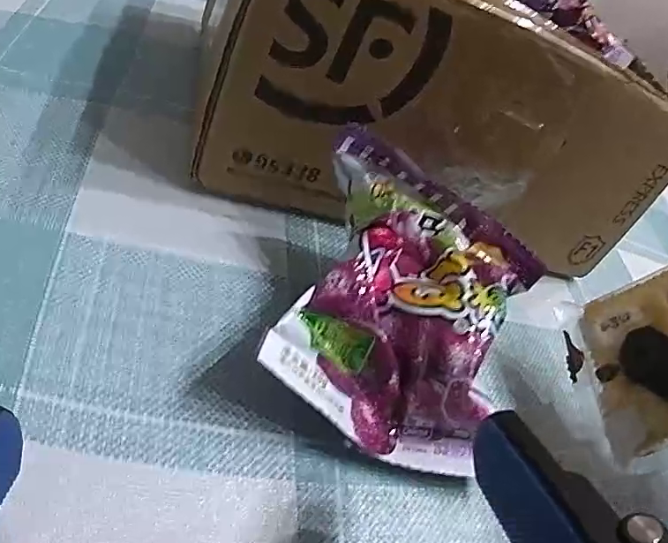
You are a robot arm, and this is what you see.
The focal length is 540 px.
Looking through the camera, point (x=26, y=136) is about 17 cm away.
